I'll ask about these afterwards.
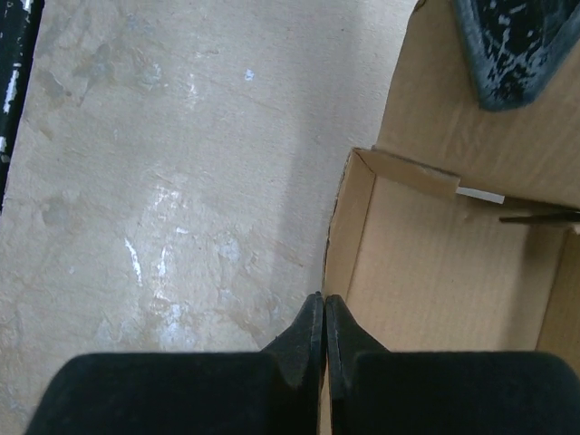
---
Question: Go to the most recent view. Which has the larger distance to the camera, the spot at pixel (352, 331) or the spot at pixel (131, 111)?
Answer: The spot at pixel (131, 111).

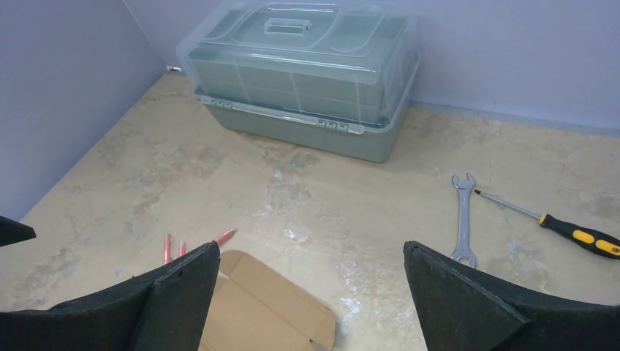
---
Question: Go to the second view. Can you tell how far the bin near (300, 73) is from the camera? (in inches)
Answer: Approximately 19.4in.

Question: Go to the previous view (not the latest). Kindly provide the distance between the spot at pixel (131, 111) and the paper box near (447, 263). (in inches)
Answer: Approximately 6.4in.

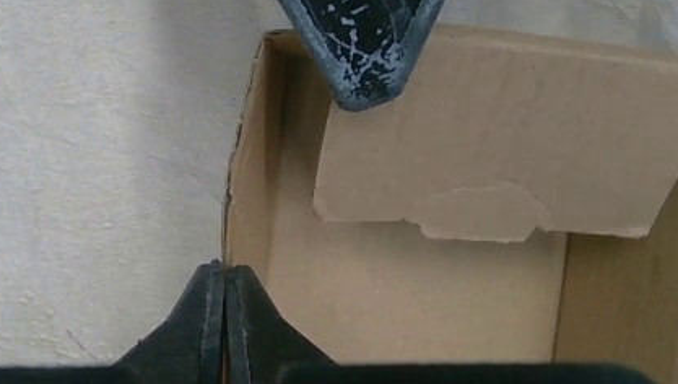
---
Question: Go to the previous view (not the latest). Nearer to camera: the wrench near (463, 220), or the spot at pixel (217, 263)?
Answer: The spot at pixel (217, 263).

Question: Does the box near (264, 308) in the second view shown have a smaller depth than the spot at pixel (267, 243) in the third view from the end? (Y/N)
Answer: N.

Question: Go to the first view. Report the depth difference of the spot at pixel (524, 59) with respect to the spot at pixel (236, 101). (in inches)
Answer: Approximately -4.2in.

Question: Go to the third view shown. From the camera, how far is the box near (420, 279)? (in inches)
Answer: Approximately 8.4in.

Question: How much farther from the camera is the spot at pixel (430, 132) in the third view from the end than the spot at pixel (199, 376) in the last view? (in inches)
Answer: 1.1in.

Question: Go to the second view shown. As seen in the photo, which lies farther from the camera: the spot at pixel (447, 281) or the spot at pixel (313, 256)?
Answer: The spot at pixel (313, 256).

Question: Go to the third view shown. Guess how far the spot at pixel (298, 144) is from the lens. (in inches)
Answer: Approximately 7.8in.

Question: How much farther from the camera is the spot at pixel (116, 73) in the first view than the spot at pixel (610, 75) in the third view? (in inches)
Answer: 1.2in.

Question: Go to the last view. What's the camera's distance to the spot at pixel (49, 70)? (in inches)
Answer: Approximately 7.2in.

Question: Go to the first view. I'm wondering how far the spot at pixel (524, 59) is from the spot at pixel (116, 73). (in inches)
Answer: Approximately 6.8in.

